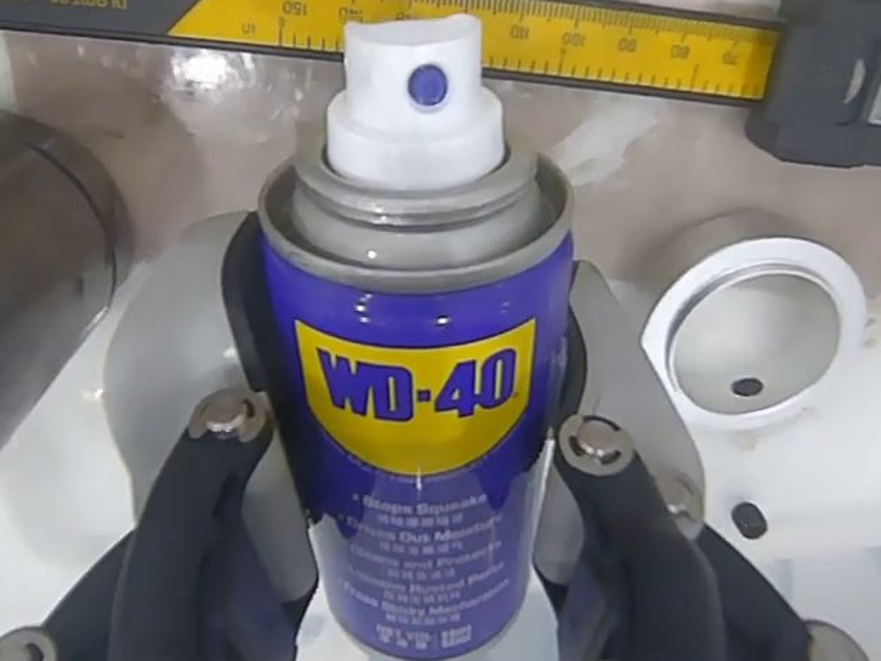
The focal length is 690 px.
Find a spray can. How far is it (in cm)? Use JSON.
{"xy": [412, 241], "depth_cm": 8.7}
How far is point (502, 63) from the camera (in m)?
0.12
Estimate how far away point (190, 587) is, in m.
0.07
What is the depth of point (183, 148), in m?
0.14
